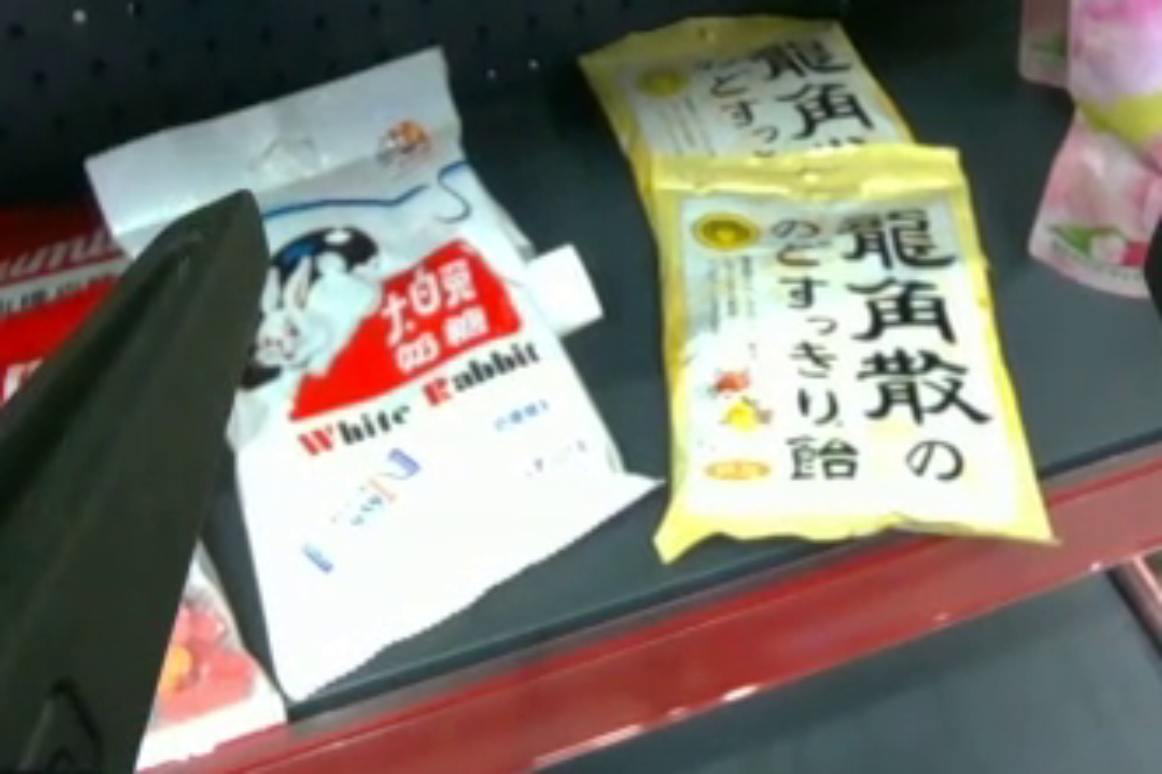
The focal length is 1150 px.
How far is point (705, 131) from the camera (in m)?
0.51
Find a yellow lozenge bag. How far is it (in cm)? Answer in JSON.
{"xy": [845, 408], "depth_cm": 40.3}
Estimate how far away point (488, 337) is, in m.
0.40
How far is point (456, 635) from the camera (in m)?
0.37
